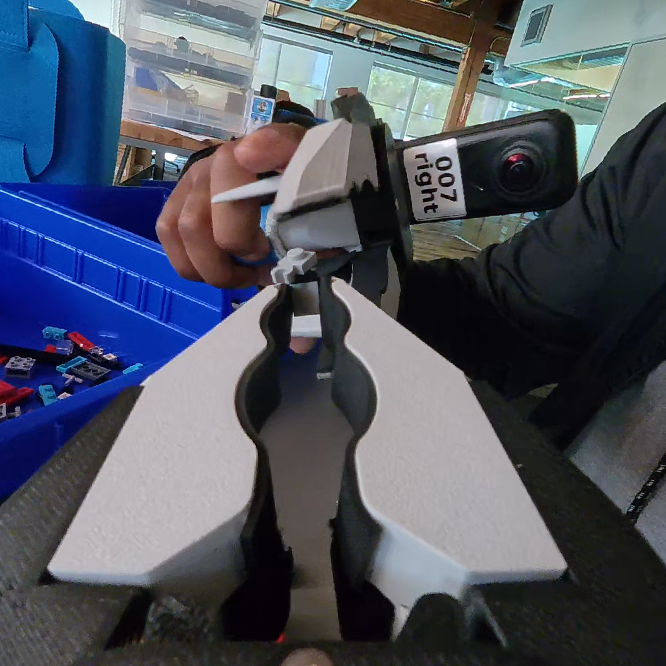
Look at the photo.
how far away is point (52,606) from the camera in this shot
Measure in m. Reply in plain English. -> The distance between the lens and point (52,606) is 0.059 m.
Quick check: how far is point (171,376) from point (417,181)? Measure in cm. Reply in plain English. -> The estimated distance from point (417,181) to point (171,376) is 21.5 cm.
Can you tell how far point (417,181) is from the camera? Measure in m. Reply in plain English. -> In camera coordinates, point (417,181) has a depth of 0.275 m.
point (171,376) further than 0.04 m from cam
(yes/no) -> Yes
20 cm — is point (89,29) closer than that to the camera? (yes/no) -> No
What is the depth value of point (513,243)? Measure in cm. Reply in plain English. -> The range from the camera to point (513,243) is 45.7 cm.
